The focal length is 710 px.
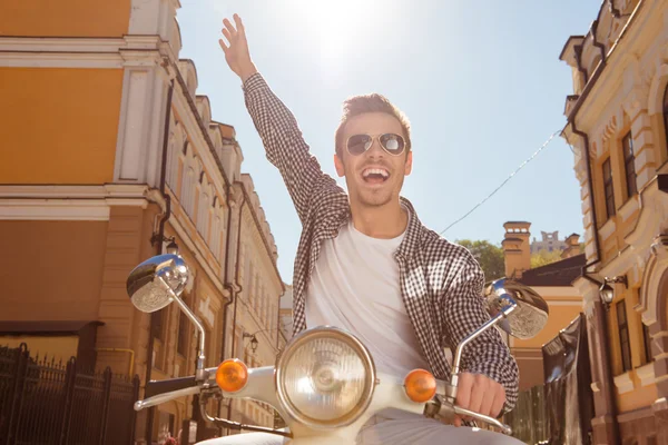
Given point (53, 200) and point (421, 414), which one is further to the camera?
point (53, 200)

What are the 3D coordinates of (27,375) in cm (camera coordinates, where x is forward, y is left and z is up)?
(983, 423, -211)

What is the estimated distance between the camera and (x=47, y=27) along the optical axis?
56.5 ft

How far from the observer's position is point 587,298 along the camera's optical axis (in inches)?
685

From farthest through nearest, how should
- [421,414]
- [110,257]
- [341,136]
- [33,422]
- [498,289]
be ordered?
1. [110,257]
2. [33,422]
3. [341,136]
4. [498,289]
5. [421,414]

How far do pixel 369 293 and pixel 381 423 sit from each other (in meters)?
0.71

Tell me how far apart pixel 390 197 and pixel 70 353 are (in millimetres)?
12991

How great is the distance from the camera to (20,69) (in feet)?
55.7

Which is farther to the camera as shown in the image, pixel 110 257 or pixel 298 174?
pixel 110 257

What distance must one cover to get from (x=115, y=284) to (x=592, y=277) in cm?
1088

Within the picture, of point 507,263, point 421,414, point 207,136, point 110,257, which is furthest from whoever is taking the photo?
point 507,263

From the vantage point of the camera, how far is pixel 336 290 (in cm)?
238

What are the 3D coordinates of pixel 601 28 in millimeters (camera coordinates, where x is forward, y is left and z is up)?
(17500, -6577, 4772)

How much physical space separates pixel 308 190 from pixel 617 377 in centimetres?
1478

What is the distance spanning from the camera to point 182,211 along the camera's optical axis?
19.4m

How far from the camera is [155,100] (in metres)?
16.9

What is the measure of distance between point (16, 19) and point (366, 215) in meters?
17.3

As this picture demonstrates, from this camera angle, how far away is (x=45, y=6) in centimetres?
1734

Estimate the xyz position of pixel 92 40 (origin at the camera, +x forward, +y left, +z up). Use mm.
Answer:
(16984, 5746, 4339)

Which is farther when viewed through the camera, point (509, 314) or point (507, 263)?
point (507, 263)

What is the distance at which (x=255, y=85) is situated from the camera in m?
2.98

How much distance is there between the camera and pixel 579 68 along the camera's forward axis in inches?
745

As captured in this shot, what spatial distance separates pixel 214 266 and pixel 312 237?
71.4ft
